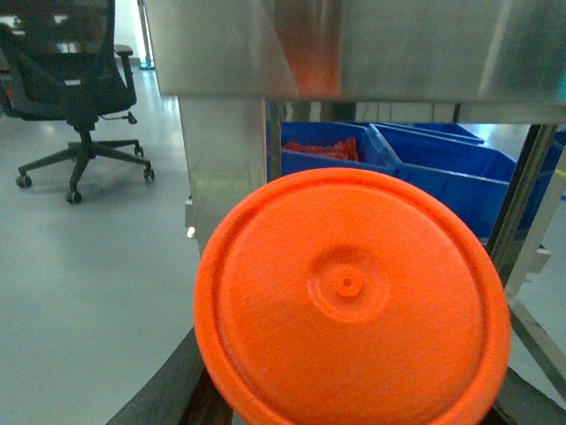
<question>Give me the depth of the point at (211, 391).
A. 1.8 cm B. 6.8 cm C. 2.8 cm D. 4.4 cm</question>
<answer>B.</answer>
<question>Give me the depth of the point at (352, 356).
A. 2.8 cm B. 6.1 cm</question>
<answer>B.</answer>
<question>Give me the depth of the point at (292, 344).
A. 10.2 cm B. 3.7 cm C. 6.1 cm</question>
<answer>C.</answer>
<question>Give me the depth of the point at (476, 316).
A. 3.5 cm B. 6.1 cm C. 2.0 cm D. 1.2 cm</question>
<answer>B.</answer>
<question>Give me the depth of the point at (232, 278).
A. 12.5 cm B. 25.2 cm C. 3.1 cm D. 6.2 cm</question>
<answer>D.</answer>
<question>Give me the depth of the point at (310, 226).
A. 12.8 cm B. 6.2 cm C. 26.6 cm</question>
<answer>B.</answer>
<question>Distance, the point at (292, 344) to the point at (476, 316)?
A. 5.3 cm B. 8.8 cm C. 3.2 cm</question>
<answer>C.</answer>
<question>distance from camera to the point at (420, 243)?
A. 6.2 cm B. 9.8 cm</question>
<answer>A.</answer>
